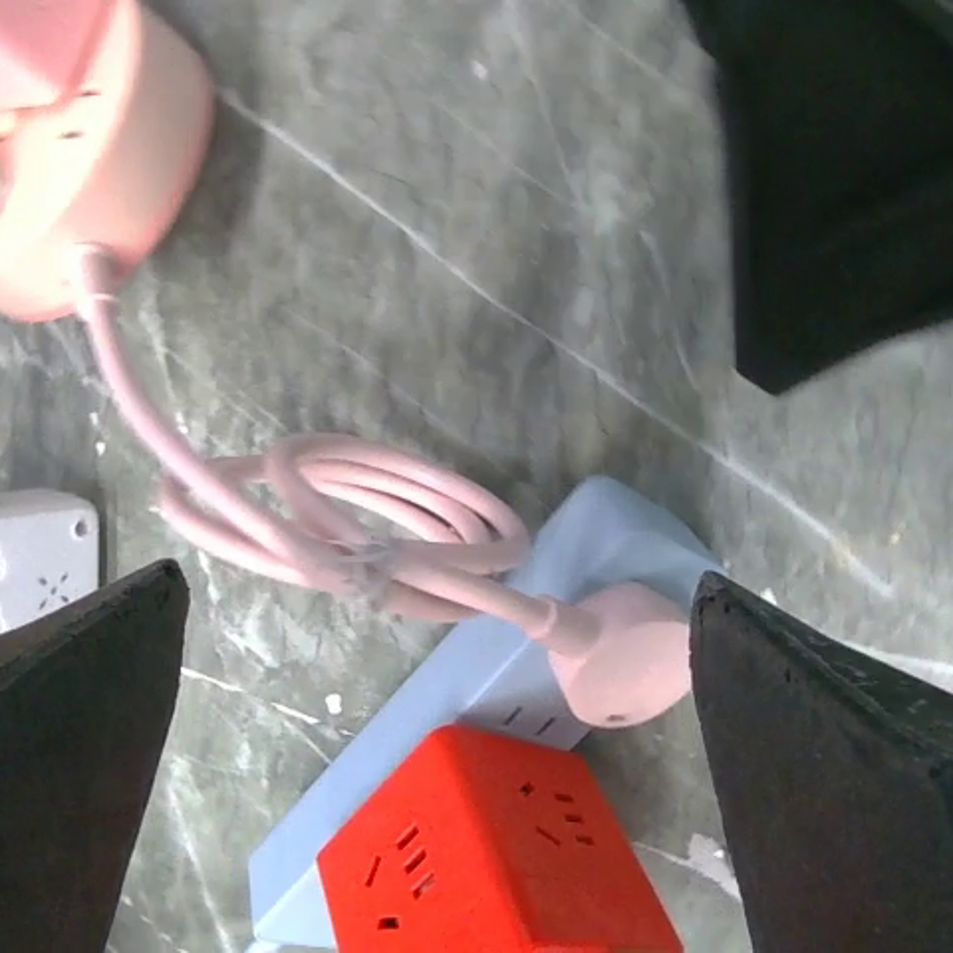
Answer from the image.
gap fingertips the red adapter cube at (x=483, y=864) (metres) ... 0.079
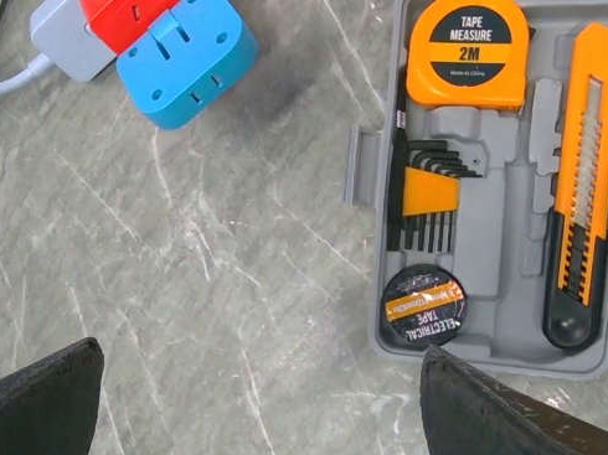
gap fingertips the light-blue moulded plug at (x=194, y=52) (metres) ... 0.169
